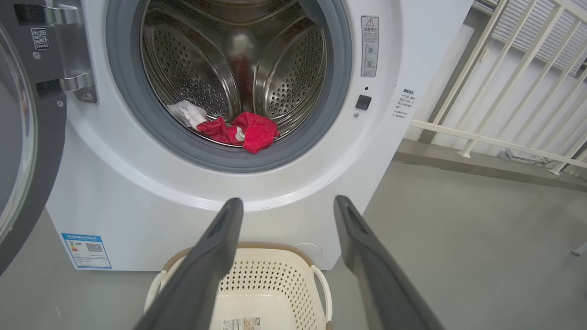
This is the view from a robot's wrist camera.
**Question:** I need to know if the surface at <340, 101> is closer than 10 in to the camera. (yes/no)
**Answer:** no

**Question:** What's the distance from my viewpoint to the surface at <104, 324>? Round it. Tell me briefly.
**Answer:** That's 16 in.

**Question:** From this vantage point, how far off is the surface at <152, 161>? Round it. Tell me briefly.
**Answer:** Close to 15 in.

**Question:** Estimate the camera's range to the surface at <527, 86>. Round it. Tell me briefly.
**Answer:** Estimated at 53 in.

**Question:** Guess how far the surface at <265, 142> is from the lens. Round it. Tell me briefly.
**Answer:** The surface at <265, 142> sits about 18 in away.

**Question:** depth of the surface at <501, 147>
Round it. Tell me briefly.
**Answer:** 63 in, roughly.

